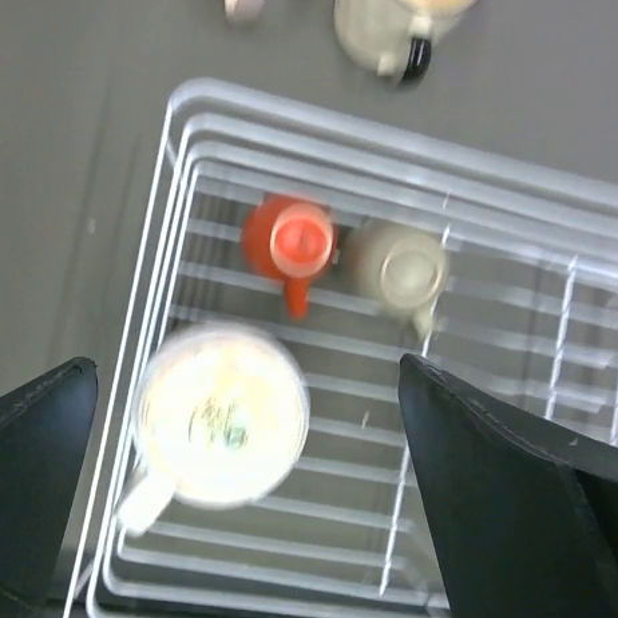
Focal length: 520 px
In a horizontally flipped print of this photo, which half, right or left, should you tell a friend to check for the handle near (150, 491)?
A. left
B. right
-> B
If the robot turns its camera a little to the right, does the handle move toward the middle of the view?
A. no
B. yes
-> A
